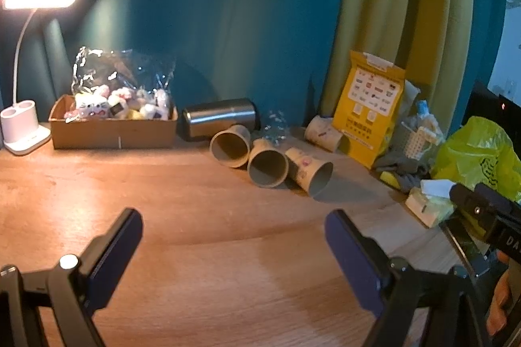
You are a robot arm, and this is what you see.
What gripper opening do I need for the brown paper cup at pixel 312,173? 5.5cm
Let me check the distance from the brown paper cup at pixel 312,173 to the metal cylinder at pixel 203,121. 23.9cm
Given the brown paper cup at pixel 312,173 and the metal cylinder at pixel 203,121, return the one farther from the camera. the metal cylinder
